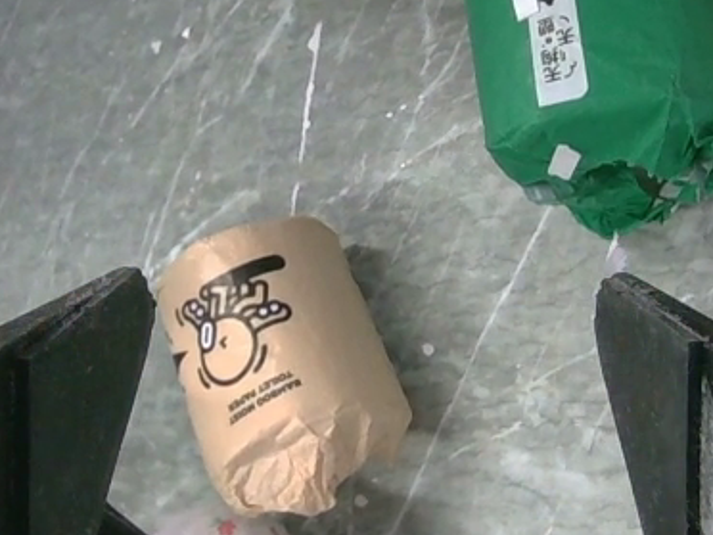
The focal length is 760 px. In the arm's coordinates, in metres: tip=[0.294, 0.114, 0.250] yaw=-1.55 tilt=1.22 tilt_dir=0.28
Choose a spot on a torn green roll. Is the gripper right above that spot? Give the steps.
Torn green roll: pixel (610, 93)
Spot straight below the gripper: (700, 342)
Offset right in the picture ≈ 0.002 m
Offset up in the picture ≈ 0.084 m
Picture right, in the arm's axes = (cos(yaw), sin(yaw)) = (cos(-1.55), sin(-1.55)) = (0.021, -1.000)
Picture up, in the arm's axes = (-sin(yaw), cos(yaw)) = (1.000, 0.021)
Move = offset right × picture right + offset up × picture up = 0.002 × (0.021, -1.000) + 0.084 × (1.000, 0.021) = (0.084, 0.000) m
New position = tip + move = (0.294, 0.114) + (0.084, 0.000) = (0.378, 0.114) m
Length of the move = √(0.084² + 0.000²) = 0.084 m
Lined up (within 0.02 m)? 0.084 ≥ 0.02, so no
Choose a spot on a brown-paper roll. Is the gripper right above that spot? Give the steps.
Brown-paper roll: pixel (292, 388)
Spot straight below the gripper: (700, 342)
Offset right in the picture ≈ -0.163 m
Offset up in the picture ≈ -0.021 m
Picture right, in the arm's axes = (cos(yaw), sin(yaw)) = (cos(-1.55), sin(-1.55)) = (0.021, -1.000)
Picture up, in the arm's axes = (-sin(yaw), cos(yaw)) = (1.000, 0.021)
Move = offset right × picture right + offset up × picture up = -0.163 × (0.021, -1.000) + (-0.021) × (1.000, 0.021) = (-0.024, 0.163) m
New position = tip + move = (0.294, 0.114) + (-0.024, 0.163) = (0.270, 0.277) m
Length of the move = √((-0.024)² + 0.163²) = 0.165 m
Lined up (within 0.02 m)? 0.165 ≥ 0.02, so no
